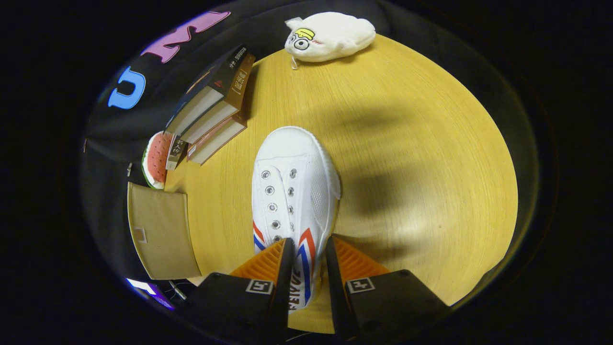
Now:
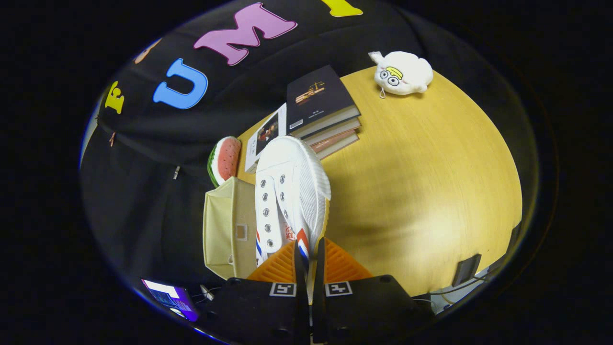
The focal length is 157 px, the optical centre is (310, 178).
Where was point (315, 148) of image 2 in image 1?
[198, 144]
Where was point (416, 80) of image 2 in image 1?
[334, 37]
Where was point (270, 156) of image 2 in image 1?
moved
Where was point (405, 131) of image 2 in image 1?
[305, 110]
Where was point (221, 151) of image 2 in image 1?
[150, 148]
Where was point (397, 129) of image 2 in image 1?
[294, 108]
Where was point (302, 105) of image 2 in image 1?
[187, 95]
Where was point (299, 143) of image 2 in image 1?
moved
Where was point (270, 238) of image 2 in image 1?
moved
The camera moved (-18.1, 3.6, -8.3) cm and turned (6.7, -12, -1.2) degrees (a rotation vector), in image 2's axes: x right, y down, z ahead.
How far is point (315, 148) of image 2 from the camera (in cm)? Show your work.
In image 1: (198, 144)
Lens distortion: too large to triangulate
Depth ≈ 38.7 cm
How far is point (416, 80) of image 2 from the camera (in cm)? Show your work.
In image 1: (334, 37)
Lens distortion: too large to triangulate
Depth ≈ 24.3 cm
